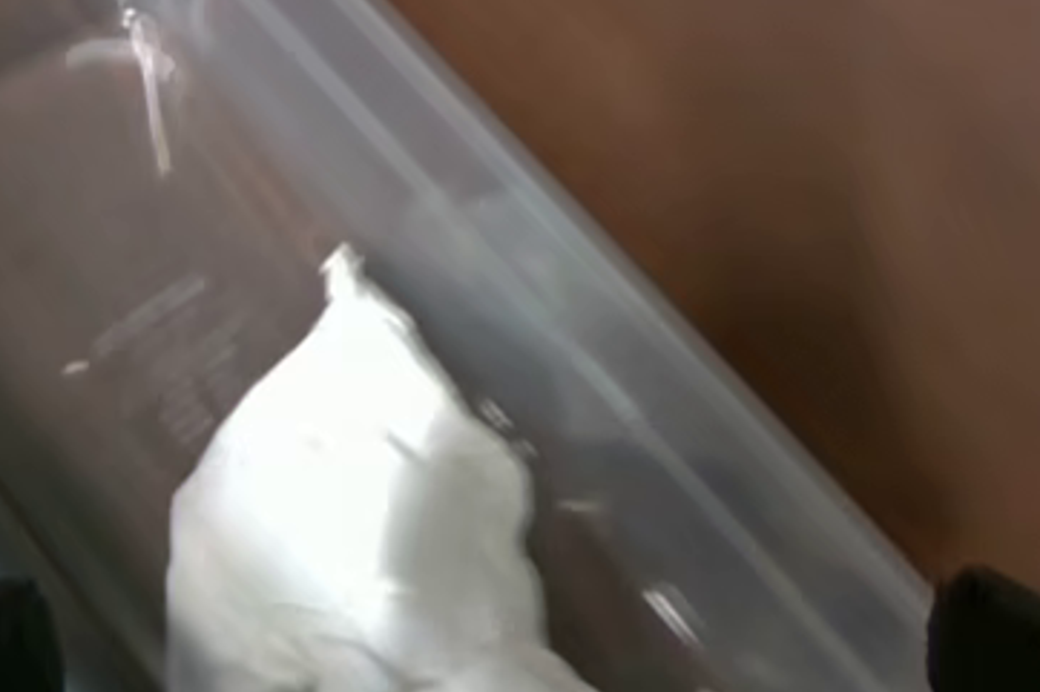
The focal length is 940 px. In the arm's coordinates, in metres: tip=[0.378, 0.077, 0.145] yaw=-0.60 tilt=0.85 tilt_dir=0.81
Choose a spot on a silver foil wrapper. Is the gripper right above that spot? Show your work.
Silver foil wrapper: pixel (354, 592)
Going straight down, the gripper lands at: (378, 645)
Error right in the image ≈ -0.006 m
Error up in the image ≈ 0.012 m
Image right, in the arm's axes = (cos(yaw), sin(yaw)) = (cos(-0.60), sin(-0.60)) = (0.825, -0.565)
Image up, in the arm's axes = (-sin(yaw), cos(yaw)) = (0.565, 0.825)
Move = error right × image right + error up × image up = -0.006 × (0.825, -0.565) + 0.012 × (0.565, 0.825) = (0.002, 0.013) m
Target = tip + move = (0.378, 0.077) + (0.002, 0.013) = (0.380, 0.090) m
Length of the move = √(0.002² + 0.013²) = 0.013 m
Lined up (within 0.02 m)? 0.013 < 0.02, so yes
